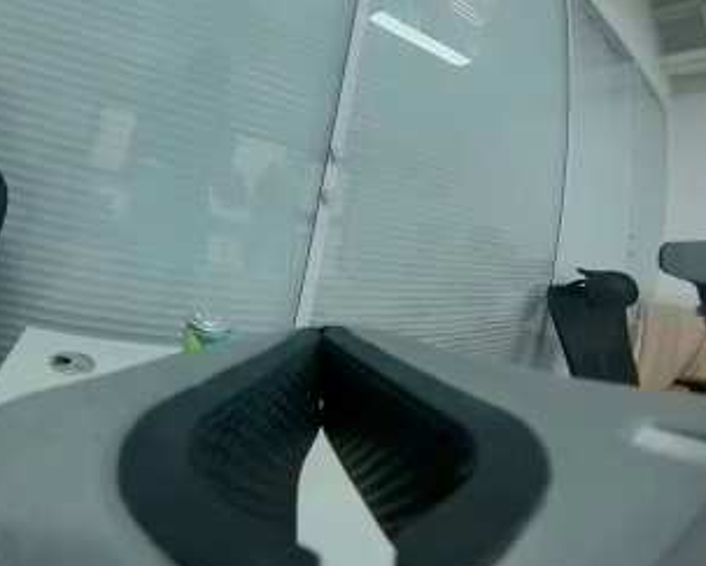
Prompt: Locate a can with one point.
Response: (201, 334)

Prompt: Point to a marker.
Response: I can't tell, because I don't see any marker.

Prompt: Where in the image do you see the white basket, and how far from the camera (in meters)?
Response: There isn't a white basket in this view.

